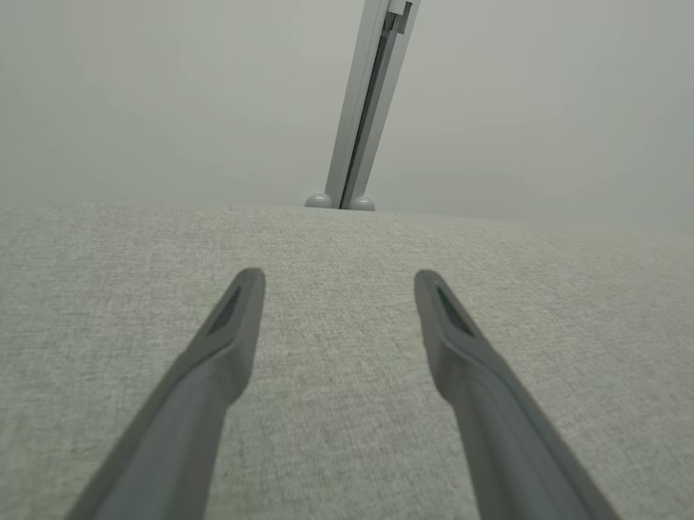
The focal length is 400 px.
<question>Would you say the grey upright post at pixel (x=373, y=87) sits under 800mm away from the camera? Reply YES or NO.</question>
<answer>YES</answer>
<question>Along the viewing direction, how far away is the surface at (x=328, y=428)? (Unit: mm) No need to be exact.</question>
<answer>127</answer>
<question>Which one is closer up, the surface at (x=9, y=44) or the surface at (x=307, y=174)?</question>
<answer>surface at (x=9, y=44)</answer>
